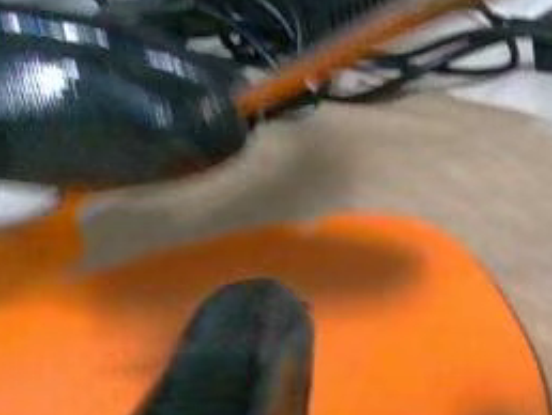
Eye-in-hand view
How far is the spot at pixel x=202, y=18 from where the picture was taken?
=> 52.3 cm
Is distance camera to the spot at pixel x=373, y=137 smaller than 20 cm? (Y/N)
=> N
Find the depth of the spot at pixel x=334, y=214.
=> 35.4 cm
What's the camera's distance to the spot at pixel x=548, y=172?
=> 37.1 cm
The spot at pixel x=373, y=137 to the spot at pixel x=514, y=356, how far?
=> 21.1 cm
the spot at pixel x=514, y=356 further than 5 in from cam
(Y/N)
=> Y
